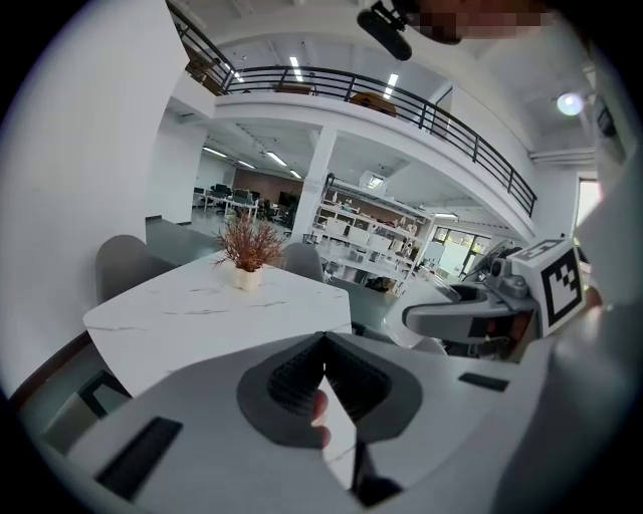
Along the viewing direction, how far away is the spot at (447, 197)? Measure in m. approx. 3.05 meters
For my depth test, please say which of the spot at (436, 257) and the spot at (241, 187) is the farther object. the spot at (241, 187)
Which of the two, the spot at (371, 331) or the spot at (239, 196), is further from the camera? the spot at (239, 196)
